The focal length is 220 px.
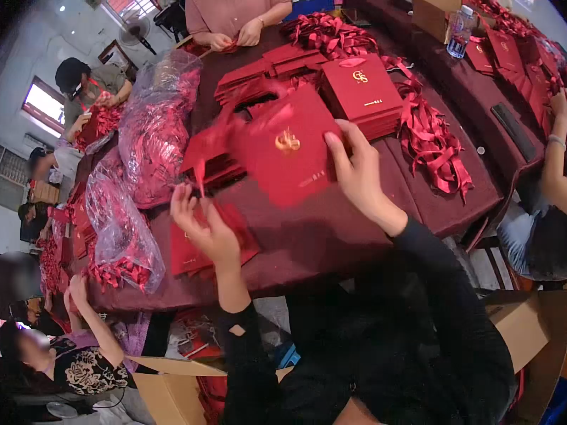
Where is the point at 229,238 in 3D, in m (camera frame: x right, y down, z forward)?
(-0.074, 0.035, 0.288)

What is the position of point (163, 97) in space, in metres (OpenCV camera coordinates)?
(-0.373, -0.352, 0.526)

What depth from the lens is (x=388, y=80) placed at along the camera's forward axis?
1.226ft

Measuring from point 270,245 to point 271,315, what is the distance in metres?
0.823

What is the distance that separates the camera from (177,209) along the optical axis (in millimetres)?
274

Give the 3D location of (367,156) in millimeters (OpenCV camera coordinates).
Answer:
(108, -73, 259)

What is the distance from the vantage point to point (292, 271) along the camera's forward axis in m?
0.443

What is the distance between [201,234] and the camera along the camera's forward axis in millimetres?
279

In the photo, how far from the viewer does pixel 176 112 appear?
1.774ft

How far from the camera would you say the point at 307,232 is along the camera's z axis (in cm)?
43.6

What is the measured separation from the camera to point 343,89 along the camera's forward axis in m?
0.376

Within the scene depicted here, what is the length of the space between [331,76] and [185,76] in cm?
52.4

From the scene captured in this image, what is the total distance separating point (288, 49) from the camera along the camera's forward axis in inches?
22.64

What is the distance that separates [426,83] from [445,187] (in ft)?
1.076

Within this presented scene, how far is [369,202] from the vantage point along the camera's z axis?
27.4cm
